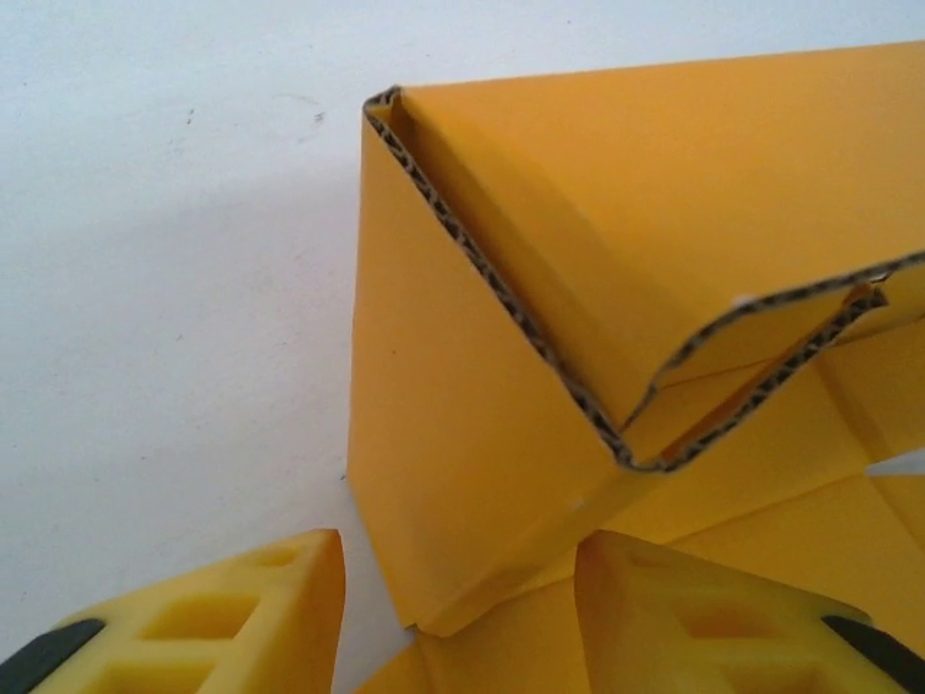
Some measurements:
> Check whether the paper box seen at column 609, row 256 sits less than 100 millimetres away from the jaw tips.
yes
